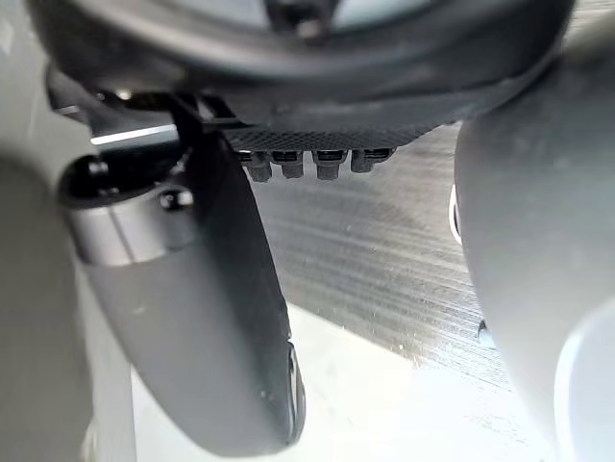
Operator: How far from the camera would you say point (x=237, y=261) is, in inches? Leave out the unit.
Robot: 2.5
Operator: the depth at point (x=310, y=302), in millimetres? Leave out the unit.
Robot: 770
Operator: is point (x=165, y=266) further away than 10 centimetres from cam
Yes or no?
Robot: No.
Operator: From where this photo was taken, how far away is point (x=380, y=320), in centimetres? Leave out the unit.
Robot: 68.0
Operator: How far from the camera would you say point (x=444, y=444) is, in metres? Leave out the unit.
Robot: 0.624
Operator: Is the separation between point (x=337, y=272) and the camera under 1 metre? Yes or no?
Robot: Yes.
